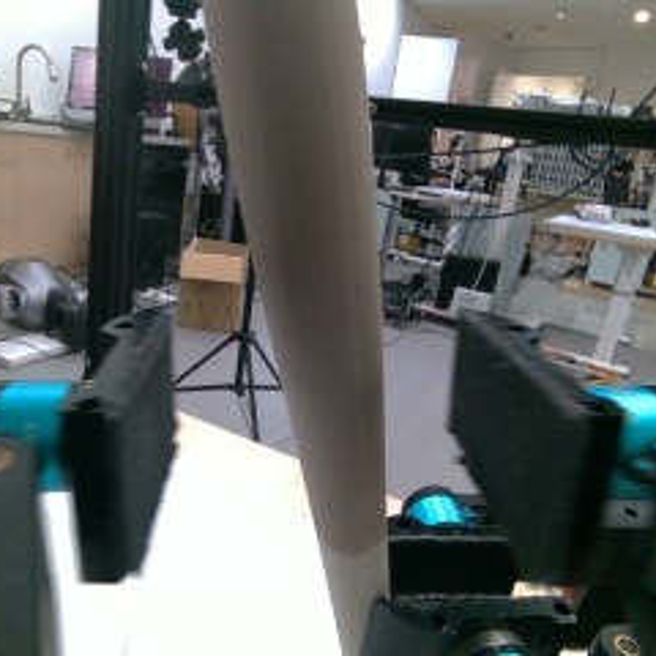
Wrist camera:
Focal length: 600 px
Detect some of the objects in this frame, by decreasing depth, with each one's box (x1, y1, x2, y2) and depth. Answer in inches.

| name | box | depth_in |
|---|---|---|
| computer monitor | [66, 46, 172, 118] | 134.2 |
| cardboard box | [178, 238, 249, 331] | 104.1 |
| black tripod | [175, 262, 282, 440] | 71.6 |

